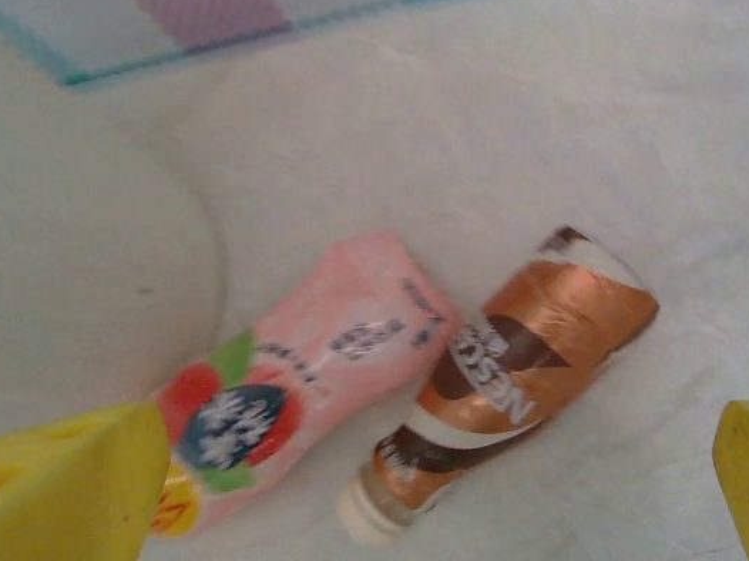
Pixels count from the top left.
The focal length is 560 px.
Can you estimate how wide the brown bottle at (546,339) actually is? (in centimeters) 4.6 centimeters.
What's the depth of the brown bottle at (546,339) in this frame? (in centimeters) 21.7 centimeters.
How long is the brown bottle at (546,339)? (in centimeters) 16.4 centimeters.
